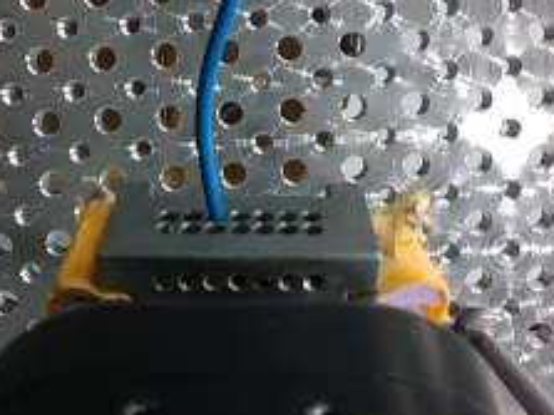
Which is nearer to the camera, would you say: the spot at (259, 383) or the spot at (334, 6)?
=> the spot at (259, 383)
Depth of the spot at (351, 398) from the viewer? Use centimeters. A rough figure will do.
=> roughly 8 centimeters
Camera distance of the spot at (31, 349)? Use centimeters. A rough figure will do.
=> roughly 8 centimeters
What depth does the camera see the spot at (503, 152) at? Use centimeters. A rough figure will do.
=> roughly 25 centimeters
